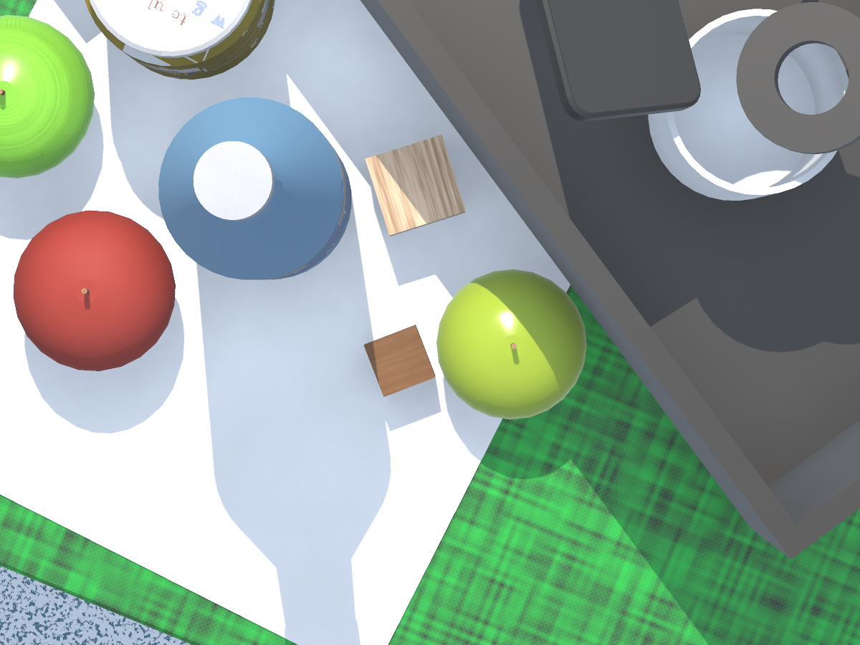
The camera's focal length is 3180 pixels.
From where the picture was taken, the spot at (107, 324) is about 1.44 metres away.
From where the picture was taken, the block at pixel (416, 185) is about 1.47 metres away.
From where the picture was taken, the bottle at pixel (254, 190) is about 1.20 metres away.
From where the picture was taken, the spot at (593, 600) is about 1.51 metres away.
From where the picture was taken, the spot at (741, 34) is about 1.50 metres away.
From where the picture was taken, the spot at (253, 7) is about 1.40 metres away.
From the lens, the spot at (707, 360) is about 1.50 metres away.
